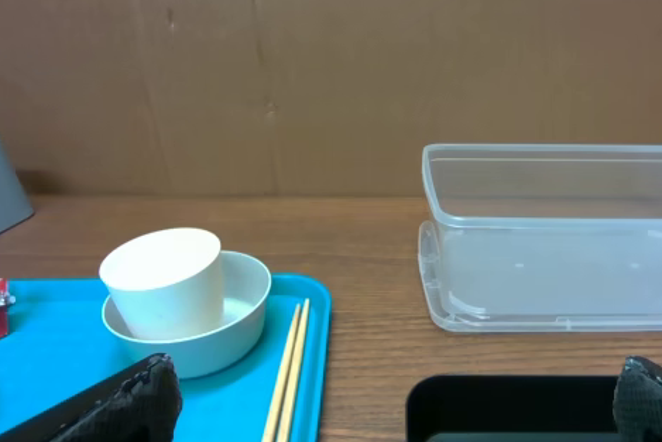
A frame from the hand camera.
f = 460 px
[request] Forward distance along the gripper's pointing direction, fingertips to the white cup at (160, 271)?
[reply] around 195 millimeters
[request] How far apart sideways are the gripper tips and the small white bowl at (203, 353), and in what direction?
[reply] 136 millimeters left
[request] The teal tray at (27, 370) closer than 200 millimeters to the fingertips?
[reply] no
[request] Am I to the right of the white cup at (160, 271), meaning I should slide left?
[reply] yes
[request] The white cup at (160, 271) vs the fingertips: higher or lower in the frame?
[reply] higher
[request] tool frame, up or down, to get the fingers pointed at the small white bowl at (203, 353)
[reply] down
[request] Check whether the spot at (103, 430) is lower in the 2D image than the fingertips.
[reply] yes
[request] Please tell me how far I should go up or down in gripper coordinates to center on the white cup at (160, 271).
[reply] 97 millimeters down
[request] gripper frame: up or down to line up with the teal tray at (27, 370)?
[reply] down
